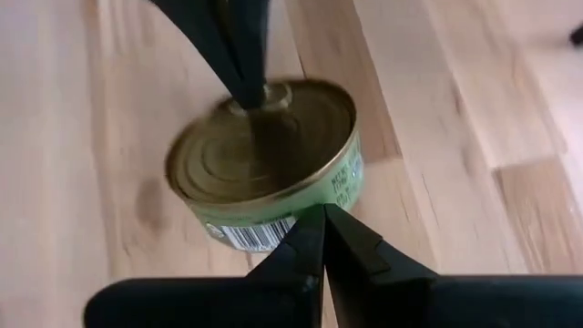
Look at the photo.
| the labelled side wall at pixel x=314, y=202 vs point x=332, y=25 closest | the labelled side wall at pixel x=314, y=202 |
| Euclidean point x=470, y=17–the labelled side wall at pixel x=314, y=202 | 17 centimetres |
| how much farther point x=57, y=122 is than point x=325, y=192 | 9 centimetres |
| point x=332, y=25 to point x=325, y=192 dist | 13 centimetres |
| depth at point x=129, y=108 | 20 centimetres |
